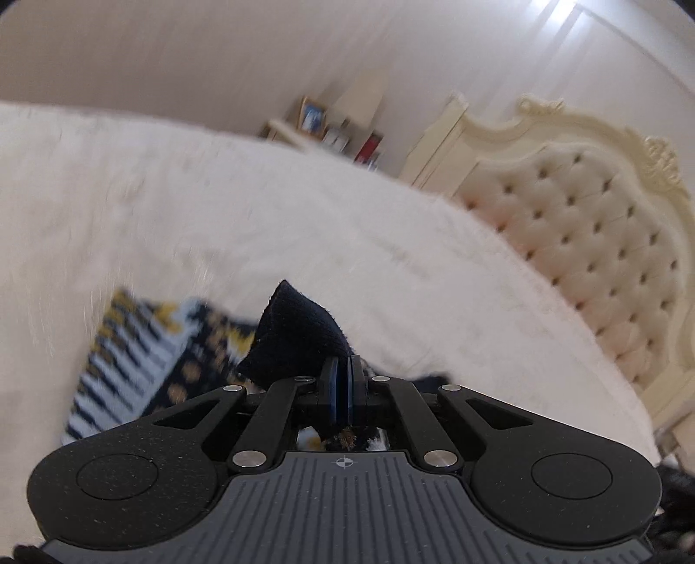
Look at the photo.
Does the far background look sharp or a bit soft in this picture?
The background looks a bit soft and blurry.
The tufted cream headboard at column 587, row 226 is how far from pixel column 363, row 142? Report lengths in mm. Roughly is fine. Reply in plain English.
The actual distance between pixel column 363, row 142 and the tufted cream headboard at column 587, row 226 is close to 1005 mm.
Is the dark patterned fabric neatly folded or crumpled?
Crumpled
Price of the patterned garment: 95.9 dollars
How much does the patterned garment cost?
95.9 dollars
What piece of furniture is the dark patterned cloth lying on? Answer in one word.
Bed
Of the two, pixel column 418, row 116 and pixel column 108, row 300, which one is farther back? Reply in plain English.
Measured from the camera, the farther of pixel column 418, row 116 and pixel column 108, row 300 is pixel column 418, row 116.
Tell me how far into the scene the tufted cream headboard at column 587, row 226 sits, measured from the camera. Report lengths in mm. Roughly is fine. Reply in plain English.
Looking through the camera, the tufted cream headboard at column 587, row 226 is about 973 mm away.
